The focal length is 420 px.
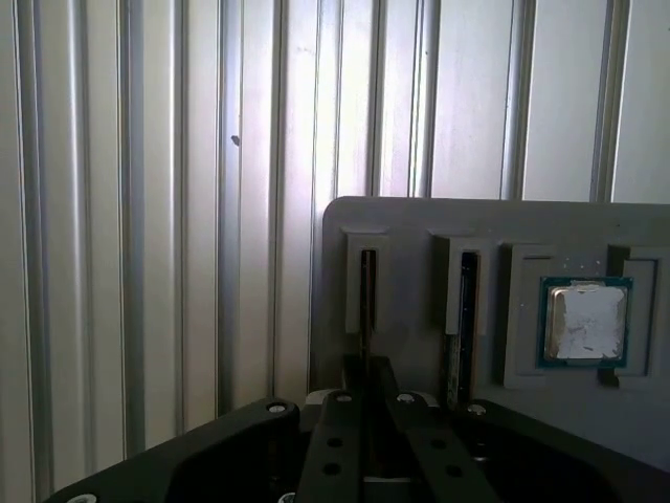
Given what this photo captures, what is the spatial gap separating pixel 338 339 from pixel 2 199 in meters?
0.149

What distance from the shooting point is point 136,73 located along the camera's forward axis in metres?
0.165

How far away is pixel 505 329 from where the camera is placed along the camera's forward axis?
163 millimetres

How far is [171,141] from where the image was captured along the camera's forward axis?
0.551 ft

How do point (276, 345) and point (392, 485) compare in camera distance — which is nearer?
point (392, 485)

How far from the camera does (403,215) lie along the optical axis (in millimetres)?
164

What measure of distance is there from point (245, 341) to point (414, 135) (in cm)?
11.1

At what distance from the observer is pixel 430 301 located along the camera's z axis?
16.7cm

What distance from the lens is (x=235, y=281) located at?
174 millimetres

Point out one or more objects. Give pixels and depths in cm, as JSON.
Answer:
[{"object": "grey holder block", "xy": [419, 220], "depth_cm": 16.4}, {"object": "ram", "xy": [366, 294], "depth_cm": 16.3}, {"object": "slatted metal table", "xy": [158, 210], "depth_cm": 17.0}, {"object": "processor", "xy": [586, 324], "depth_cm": 15.9}]

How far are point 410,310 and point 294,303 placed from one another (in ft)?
0.159

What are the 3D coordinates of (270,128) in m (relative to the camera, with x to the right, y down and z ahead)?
(-0.027, -0.052, 0.169)

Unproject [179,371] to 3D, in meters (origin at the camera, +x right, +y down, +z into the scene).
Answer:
(-0.067, 0.050, 0.178)

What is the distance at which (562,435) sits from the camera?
9.4 centimetres

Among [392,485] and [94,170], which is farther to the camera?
[94,170]

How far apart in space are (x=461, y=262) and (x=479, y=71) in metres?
0.082

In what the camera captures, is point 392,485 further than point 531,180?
No

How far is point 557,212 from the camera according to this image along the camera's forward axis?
0.165 metres
